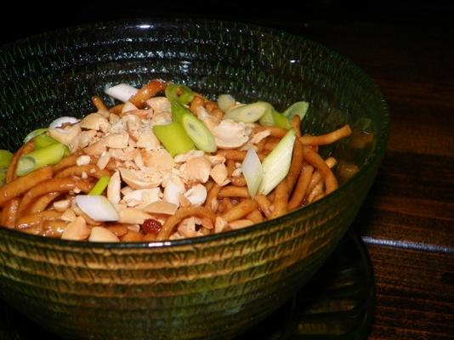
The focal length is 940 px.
Of the white scallion piece at (252, 171) and pixel (87, 286), which one is farther from the camera?

the white scallion piece at (252, 171)

Which is further into the scene, the sliced green onion at (277, 163) or pixel (254, 256)?

the sliced green onion at (277, 163)

the camera and pixel (56, 81) more than 20 centimeters apart?

yes

In this picture, how far from the camera is pixel (387, 272)?

41.0 centimeters

From pixel (387, 272), how far is the sliced green onion at (277, 163)?

7.7 centimeters

Estimate how far the white scallion piece at (252, 171) lies from pixel (87, 286) in the physical scene.

9.7 centimeters

How far from pixel (56, 81) is pixel (254, 256)?

17.8 centimeters

